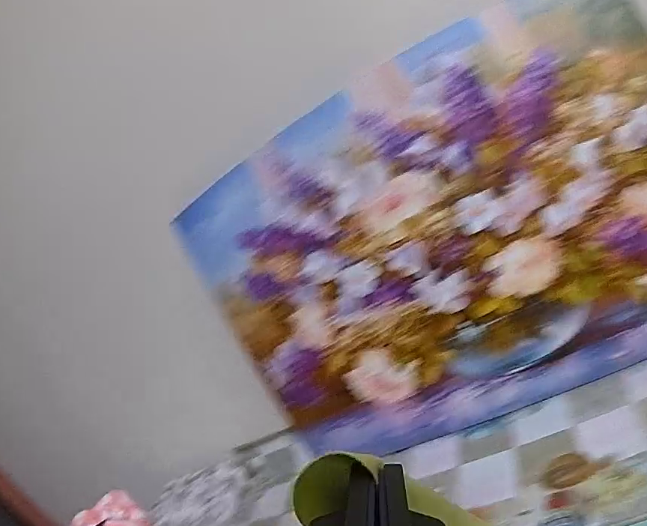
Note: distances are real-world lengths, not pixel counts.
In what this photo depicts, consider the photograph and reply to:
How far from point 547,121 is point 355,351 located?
0.325 m

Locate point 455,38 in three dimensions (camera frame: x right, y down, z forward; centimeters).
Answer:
(12.3, -23.1, 41.0)

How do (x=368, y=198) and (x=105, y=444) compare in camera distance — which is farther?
(x=105, y=444)

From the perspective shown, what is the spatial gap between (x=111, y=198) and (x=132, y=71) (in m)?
0.197

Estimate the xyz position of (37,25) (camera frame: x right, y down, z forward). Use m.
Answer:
(-0.474, -0.418, 0.584)

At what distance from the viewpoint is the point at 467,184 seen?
1.432ft

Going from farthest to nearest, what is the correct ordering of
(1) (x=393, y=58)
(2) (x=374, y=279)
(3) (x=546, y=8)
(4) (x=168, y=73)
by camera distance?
(4) (x=168, y=73) > (2) (x=374, y=279) > (1) (x=393, y=58) > (3) (x=546, y=8)

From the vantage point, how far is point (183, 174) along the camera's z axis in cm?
60.1

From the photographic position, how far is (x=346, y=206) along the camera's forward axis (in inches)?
19.34

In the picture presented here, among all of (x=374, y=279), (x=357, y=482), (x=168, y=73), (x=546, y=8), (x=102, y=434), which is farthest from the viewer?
(x=102, y=434)

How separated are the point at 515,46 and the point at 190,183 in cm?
43.1

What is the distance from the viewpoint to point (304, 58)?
1.638 ft

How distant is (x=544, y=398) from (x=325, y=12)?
0.493 meters

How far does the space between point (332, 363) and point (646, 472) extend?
36.4cm

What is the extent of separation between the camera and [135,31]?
0.543 metres

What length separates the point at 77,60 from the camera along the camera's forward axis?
0.585 meters

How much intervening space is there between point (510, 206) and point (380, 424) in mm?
296

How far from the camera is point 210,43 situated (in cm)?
52.2

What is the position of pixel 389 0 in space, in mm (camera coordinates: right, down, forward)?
(63, -295, 448)

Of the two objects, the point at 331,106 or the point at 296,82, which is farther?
the point at 296,82

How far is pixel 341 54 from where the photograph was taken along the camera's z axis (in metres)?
0.487

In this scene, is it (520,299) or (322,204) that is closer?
(520,299)

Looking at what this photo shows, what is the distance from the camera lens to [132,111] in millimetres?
588
